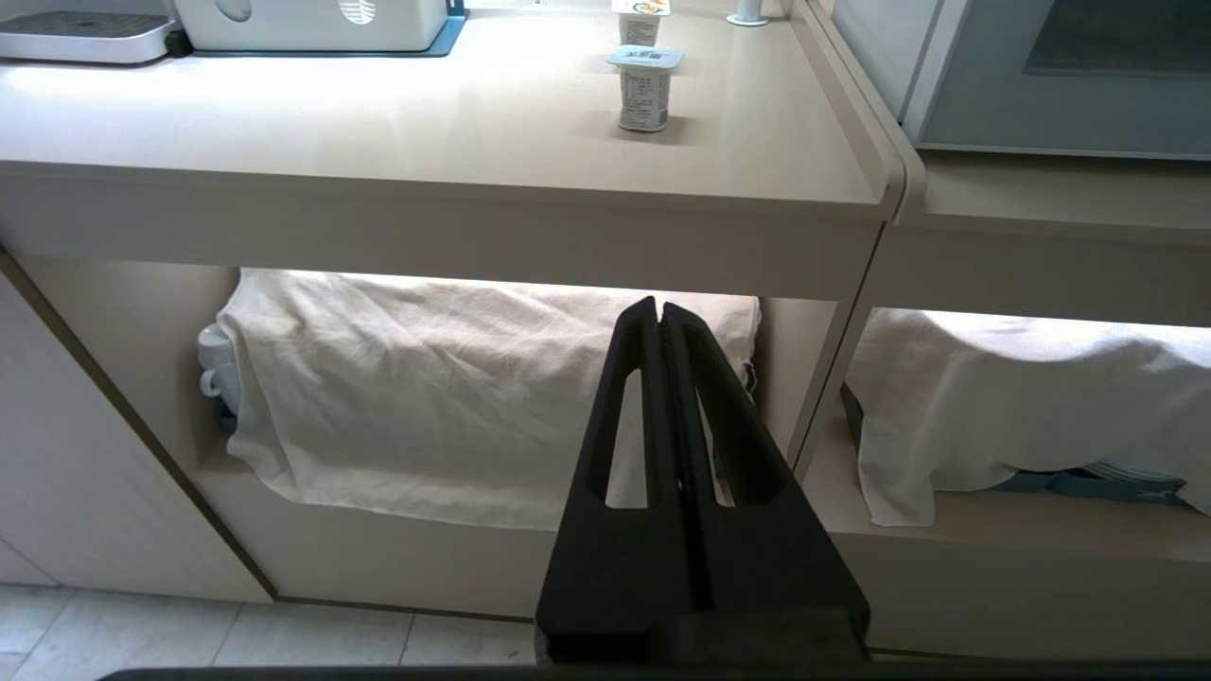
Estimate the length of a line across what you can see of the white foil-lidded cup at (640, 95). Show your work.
Actual size ~ 7.3 cm
Endpoints: (637, 131), (646, 46)
Size in the image = sqrt((646 - 637)**2 + (131 - 46)**2) = 85 px
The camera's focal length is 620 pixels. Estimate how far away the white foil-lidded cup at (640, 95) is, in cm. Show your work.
Distance = focal length * actual size / size in the image = 620 * 7.3 / 85 = 53.2 cm
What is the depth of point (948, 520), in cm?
83.5
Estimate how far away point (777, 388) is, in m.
0.76
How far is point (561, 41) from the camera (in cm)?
76.4
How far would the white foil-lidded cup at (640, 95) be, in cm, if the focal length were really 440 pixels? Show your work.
Distance = focal length * actual size / size in the image = 440 * 7.3 / 85 = 37.8 cm
